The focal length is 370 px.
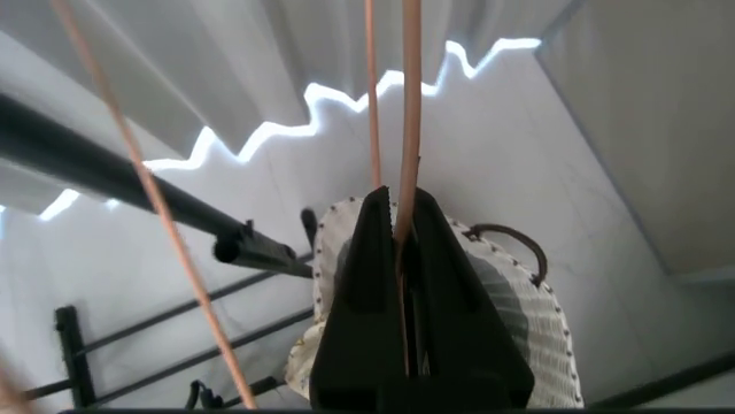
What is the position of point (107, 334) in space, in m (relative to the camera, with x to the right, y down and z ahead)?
(-0.714, 0.355, 1.024)

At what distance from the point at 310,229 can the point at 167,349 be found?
513mm

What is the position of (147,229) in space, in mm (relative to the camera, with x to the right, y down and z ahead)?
(-635, 67, 1086)

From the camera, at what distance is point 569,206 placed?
1.108 metres

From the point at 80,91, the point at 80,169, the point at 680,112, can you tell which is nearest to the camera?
the point at 80,169

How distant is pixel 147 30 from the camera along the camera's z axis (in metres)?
0.623

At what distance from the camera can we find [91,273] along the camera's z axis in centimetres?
105.8

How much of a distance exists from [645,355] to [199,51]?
1.344 m

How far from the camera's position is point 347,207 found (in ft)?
2.185

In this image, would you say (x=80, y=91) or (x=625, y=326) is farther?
(x=625, y=326)

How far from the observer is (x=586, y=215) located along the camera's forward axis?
109.9 cm

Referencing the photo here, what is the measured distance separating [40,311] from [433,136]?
1.244 m

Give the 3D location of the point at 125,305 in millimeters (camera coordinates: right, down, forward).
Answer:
(-674, 280, 1043)

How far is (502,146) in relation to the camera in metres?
1.152

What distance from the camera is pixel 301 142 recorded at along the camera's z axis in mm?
1145

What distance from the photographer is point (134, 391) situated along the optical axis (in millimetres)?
988

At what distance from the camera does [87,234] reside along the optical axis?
107.9 cm

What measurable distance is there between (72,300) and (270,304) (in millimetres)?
563

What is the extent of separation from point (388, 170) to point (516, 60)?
569 millimetres

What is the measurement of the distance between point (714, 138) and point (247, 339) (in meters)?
1.253

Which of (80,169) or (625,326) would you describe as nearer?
(80,169)

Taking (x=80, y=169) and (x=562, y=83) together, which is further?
(x=562, y=83)

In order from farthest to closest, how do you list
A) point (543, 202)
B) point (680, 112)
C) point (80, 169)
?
point (543, 202) → point (680, 112) → point (80, 169)
